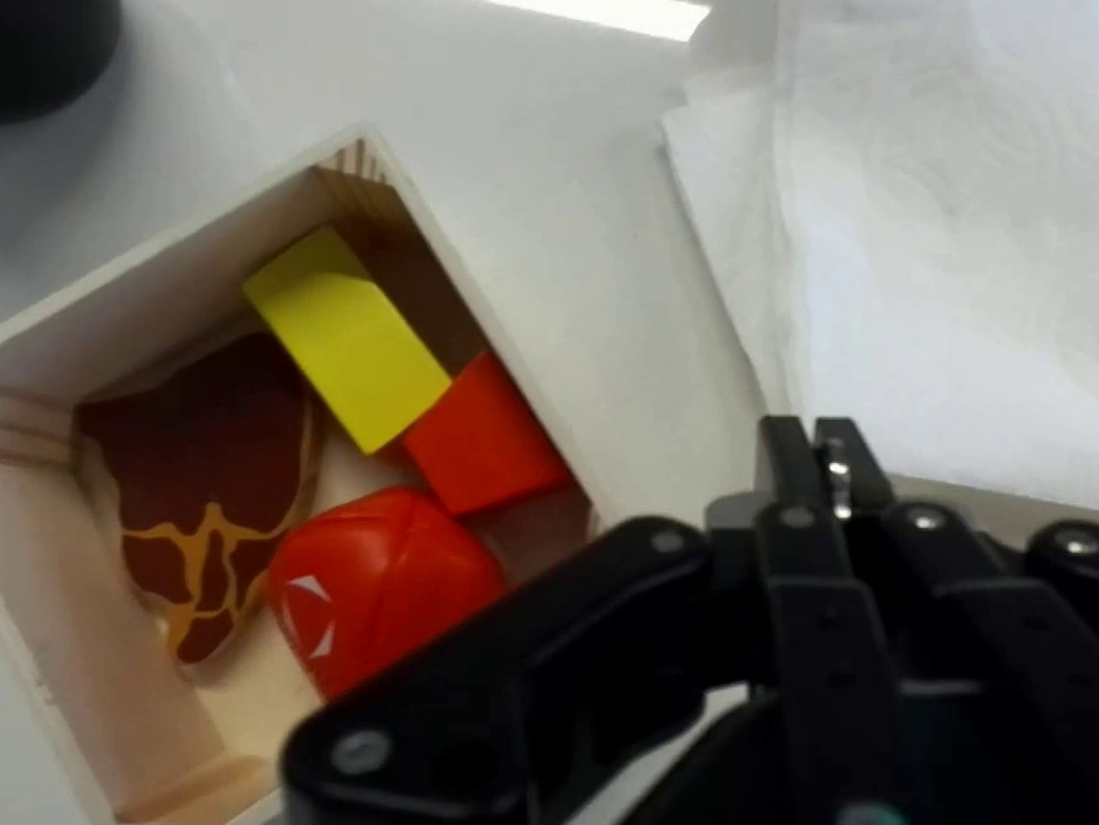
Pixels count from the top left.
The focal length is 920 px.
Actual length of the yellow block seen at (370, 367), please.
The overall length of the yellow block seen at (370, 367) works out to 5.9 cm.
